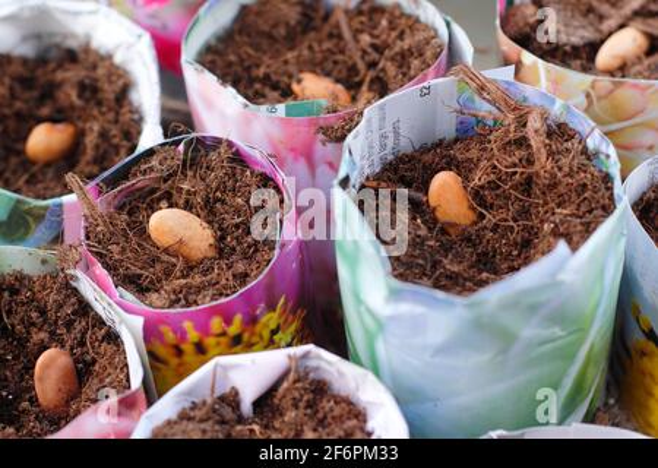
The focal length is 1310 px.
From the image, the width of the seed on soil surface located at (183, 234) is estimated at 0.4 in.
Measured along its longest side, the seed on soil surface located at (183, 234) is about 0.7 in.
In camera coordinates, the seed on soil surface located at (183, 234) has a depth of 13.0 in.
The soil-filled container located at (480, 255) is approximately 2.7 in in width.
The segment joining the soil-filled container located at (480, 255) and the seed on soil surface located at (183, 234) has a length of 2.9 in.
